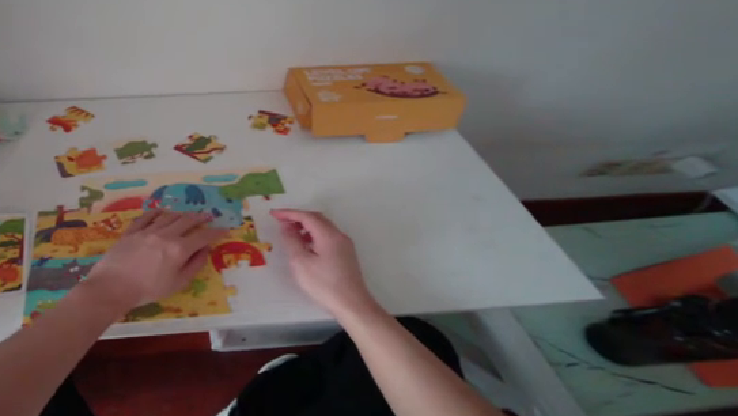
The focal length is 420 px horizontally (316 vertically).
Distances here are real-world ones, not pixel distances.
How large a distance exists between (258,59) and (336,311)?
1.594 feet

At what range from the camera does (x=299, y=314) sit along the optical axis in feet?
1.564

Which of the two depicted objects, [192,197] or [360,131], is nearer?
[192,197]

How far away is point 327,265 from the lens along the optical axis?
45.6cm

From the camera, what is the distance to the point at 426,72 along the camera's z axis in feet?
2.325

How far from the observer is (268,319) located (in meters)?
0.463

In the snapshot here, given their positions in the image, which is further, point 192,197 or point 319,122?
point 319,122

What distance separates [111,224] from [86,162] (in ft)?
0.436

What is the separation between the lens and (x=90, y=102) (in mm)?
542

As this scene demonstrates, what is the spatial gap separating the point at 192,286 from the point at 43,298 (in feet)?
0.514

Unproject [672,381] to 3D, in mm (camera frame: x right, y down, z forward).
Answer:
(390, 314, 924)

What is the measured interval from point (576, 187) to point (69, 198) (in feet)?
4.316

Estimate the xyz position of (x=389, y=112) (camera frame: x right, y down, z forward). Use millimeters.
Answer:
(31, -182, 656)

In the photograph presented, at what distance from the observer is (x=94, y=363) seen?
906 mm

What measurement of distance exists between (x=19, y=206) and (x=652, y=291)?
3.316 feet

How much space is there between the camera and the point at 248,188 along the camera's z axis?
1.789 feet

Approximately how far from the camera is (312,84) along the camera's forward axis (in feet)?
2.048

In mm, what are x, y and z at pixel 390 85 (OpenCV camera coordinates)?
(36, -240, 671)

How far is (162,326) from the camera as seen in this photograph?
0.413 metres

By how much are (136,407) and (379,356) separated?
2.816 feet
